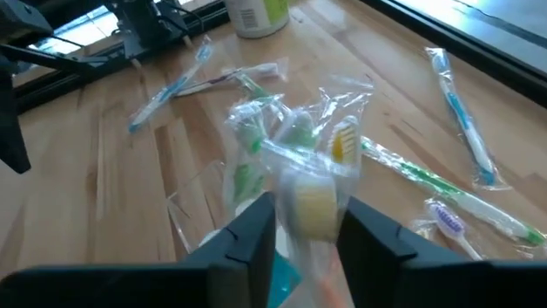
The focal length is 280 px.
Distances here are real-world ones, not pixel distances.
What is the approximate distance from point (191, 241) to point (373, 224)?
0.840ft

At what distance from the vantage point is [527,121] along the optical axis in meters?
0.277

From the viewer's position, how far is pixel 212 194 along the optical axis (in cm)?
32.3

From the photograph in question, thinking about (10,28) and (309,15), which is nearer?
(10,28)

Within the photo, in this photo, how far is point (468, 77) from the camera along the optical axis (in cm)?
32.9

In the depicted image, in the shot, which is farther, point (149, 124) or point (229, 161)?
point (149, 124)

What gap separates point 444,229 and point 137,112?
0.447 meters

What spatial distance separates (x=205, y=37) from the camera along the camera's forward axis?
54.6 centimetres

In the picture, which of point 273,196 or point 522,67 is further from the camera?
point 522,67

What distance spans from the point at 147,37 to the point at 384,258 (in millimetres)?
607

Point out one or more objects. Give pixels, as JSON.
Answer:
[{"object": "wrapped yellow toothbrush", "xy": [343, 142]}]

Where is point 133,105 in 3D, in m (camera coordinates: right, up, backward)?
(-0.232, 0.081, -0.470)

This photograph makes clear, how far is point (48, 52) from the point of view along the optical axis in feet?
1.675

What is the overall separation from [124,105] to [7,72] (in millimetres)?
279

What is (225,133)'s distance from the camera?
0.378 m

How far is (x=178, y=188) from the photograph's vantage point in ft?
1.115

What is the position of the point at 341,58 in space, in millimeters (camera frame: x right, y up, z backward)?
(100, 140, -412)

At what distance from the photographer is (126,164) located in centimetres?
38.7
